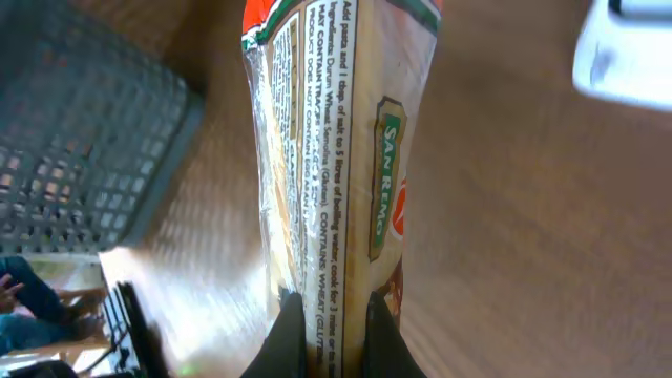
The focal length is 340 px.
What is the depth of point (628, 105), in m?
0.266
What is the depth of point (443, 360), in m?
0.295
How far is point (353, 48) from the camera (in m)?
0.069
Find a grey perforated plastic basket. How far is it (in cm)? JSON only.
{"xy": [101, 111], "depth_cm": 49.5}
